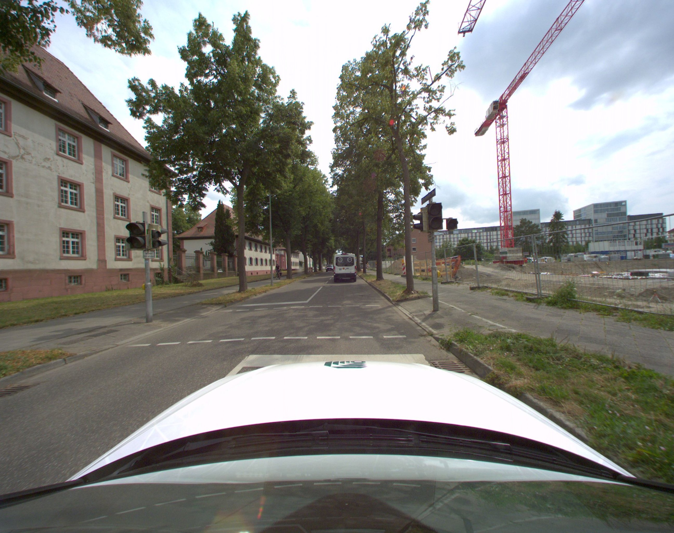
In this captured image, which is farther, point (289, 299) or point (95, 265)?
point (95, 265)

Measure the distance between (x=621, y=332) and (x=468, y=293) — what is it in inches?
223

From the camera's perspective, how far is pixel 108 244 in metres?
19.5

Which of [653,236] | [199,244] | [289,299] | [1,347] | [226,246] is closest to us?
[653,236]

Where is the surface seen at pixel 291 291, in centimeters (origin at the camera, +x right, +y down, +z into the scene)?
(-315, 166, 1576)

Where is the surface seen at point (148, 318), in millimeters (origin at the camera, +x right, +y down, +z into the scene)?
(-6154, 1687, 8046)

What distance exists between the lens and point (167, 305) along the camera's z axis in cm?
1071

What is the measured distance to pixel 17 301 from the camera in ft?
45.6

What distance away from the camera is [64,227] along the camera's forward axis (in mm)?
16424

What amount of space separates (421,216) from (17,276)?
21.4 m

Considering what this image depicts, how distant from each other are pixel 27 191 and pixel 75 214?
8.78 ft

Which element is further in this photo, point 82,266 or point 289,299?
point 82,266

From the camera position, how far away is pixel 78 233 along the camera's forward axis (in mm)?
17410

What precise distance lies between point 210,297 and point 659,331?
50.4 feet

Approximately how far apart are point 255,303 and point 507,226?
71778 millimetres

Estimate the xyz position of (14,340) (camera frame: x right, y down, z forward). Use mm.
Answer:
(-7389, 1680, 5702)

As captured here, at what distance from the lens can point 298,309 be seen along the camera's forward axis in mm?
9159

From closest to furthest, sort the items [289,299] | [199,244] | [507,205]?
1. [289,299]
2. [199,244]
3. [507,205]

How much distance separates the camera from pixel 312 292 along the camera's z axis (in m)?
14.4

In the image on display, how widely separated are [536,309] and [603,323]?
155cm

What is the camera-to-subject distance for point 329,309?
350 inches

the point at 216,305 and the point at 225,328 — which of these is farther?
the point at 216,305

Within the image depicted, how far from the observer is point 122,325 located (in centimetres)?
719
